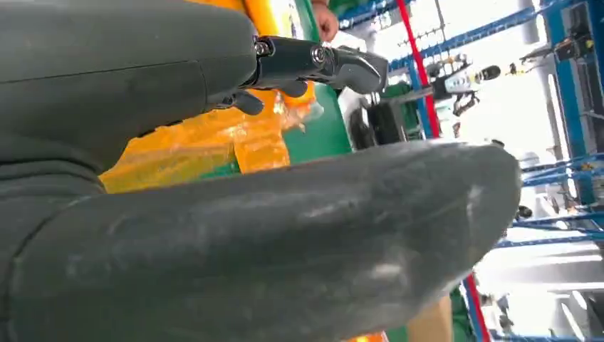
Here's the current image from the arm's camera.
Looking through the camera, the spot at x=287, y=159 is about 50.8 centimeters away.
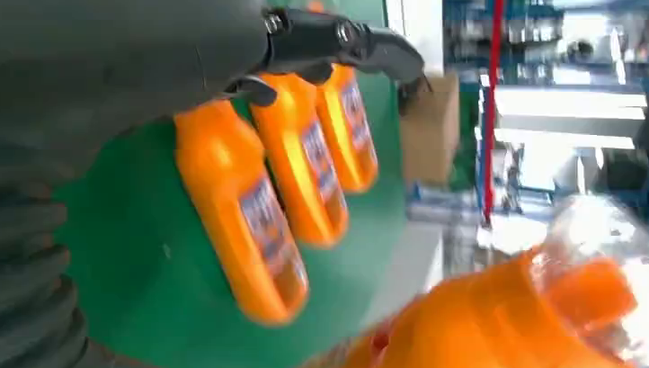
Looking through the camera, the spot at x=90, y=300 is about 28.1 centimeters away.
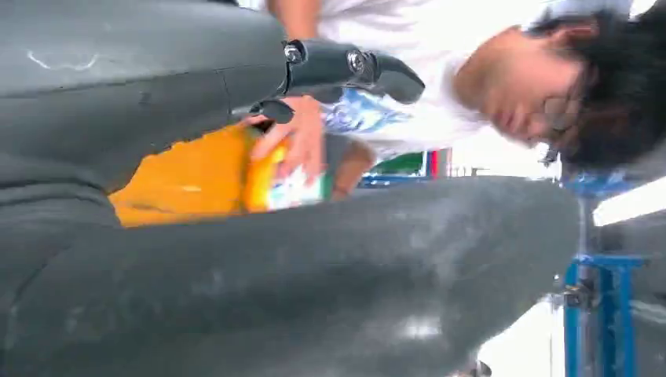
Looking through the camera, the spot at x=179, y=199 is about 41.2 centimeters away.
